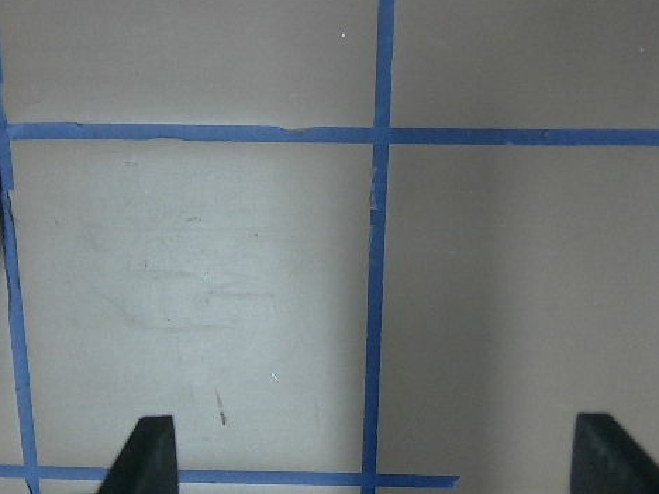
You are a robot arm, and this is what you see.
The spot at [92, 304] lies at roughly 438 millimetres from the camera.
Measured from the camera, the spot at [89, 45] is 416 millimetres away.
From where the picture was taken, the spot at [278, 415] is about 449 millimetres away.
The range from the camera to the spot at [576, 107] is 418 millimetres.
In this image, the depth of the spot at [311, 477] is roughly 457 millimetres.
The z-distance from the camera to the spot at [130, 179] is 427 millimetres.
